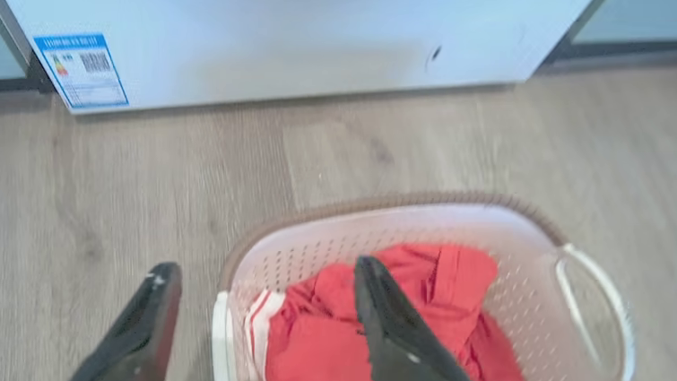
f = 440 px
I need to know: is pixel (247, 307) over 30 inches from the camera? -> no
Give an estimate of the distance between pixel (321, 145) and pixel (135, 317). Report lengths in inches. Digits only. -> 19.7
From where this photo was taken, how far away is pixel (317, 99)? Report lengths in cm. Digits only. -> 60.6
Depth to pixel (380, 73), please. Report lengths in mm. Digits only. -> 560
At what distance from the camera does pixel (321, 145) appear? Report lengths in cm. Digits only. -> 57.5
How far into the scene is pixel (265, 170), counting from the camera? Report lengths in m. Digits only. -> 0.543
